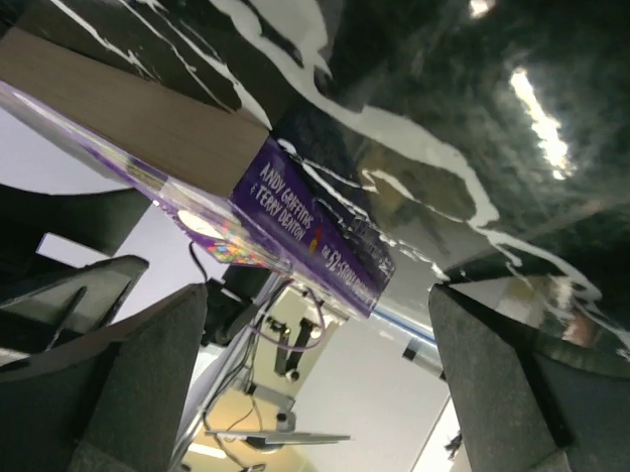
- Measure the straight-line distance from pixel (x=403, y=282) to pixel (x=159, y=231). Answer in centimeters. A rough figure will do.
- 74 centimeters
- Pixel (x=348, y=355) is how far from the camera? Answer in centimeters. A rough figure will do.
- 285 centimeters
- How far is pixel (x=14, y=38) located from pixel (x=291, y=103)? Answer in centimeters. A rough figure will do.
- 13 centimeters
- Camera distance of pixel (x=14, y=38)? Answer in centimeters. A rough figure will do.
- 14 centimeters
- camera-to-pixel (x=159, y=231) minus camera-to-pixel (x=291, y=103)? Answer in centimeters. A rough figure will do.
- 75 centimeters
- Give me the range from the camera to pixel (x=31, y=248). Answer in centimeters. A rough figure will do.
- 29 centimeters
